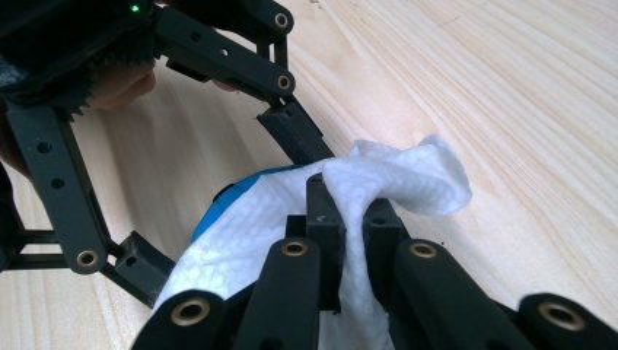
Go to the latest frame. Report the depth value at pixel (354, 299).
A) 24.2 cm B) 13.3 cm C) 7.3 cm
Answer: C
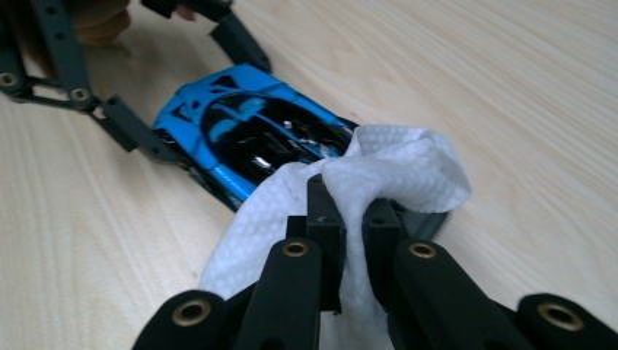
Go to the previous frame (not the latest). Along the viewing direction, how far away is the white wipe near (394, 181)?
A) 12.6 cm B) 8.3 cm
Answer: B
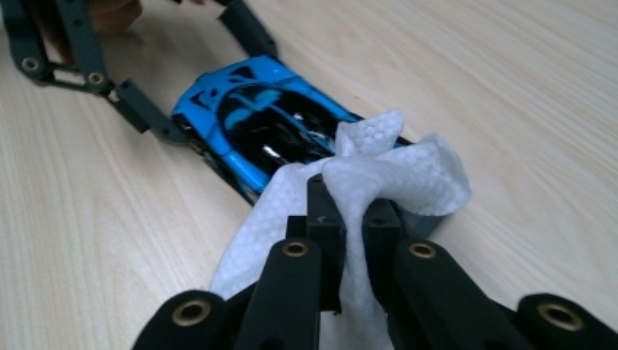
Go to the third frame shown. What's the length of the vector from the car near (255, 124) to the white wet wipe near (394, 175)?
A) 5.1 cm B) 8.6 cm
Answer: B
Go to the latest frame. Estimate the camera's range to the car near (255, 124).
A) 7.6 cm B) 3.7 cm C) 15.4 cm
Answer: C
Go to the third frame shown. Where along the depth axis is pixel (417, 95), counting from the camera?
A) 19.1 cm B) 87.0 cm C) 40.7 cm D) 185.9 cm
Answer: A
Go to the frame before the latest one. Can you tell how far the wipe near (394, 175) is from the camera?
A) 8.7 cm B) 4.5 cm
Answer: A
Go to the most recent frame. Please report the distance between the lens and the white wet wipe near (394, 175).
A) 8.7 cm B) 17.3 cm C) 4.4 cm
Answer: A
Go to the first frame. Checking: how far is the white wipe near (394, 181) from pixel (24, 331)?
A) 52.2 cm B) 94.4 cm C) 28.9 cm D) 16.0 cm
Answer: D
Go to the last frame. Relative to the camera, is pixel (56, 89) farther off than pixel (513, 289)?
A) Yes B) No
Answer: A
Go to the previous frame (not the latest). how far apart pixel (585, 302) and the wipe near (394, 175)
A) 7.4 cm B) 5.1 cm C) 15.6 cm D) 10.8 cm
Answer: D
